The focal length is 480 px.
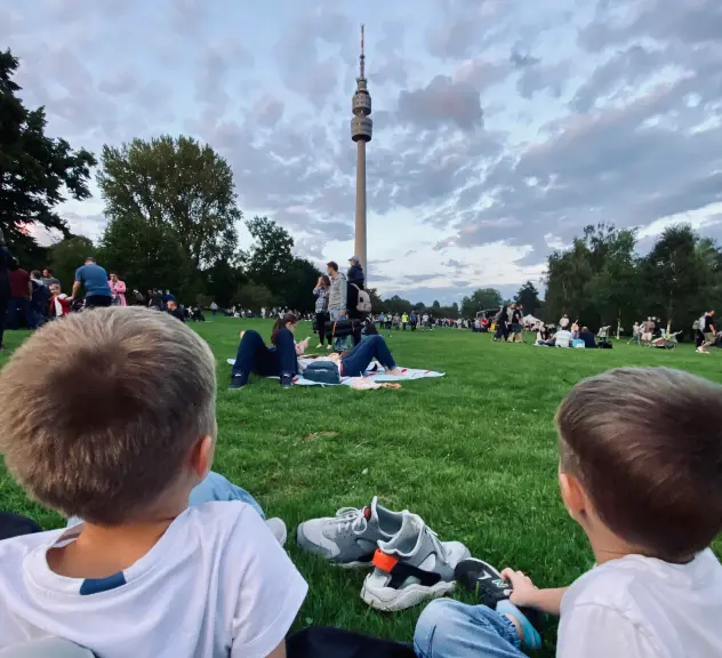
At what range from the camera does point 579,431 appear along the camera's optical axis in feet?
3.60

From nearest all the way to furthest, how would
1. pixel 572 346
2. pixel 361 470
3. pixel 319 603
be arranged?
pixel 319 603 → pixel 361 470 → pixel 572 346

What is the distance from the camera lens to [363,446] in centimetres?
382

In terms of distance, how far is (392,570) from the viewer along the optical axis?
1.88 meters

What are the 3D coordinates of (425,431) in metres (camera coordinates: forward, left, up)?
(4.21, -0.57, -0.90)

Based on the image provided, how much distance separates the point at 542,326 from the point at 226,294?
48.0m

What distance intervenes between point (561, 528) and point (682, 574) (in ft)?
5.39

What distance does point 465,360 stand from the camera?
1071cm

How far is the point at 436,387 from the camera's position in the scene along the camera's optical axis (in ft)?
21.5

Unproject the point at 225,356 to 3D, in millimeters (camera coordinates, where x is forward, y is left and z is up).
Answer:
(9594, 2705, -559)

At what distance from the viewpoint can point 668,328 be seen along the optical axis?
4062 centimetres

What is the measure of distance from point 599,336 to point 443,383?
2042 cm

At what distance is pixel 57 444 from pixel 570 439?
1084 millimetres

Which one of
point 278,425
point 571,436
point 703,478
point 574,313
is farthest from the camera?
point 574,313

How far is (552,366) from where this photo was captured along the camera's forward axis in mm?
9938

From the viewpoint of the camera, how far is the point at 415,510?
2.63 m

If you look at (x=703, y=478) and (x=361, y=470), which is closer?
(x=703, y=478)

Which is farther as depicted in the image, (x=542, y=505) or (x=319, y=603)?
(x=542, y=505)

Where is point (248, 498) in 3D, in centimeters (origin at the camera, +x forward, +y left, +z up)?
(208, 49, -74)

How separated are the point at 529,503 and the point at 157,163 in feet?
168

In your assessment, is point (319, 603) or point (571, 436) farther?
point (319, 603)

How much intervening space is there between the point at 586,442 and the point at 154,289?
1685 inches

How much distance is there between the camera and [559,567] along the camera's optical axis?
206cm
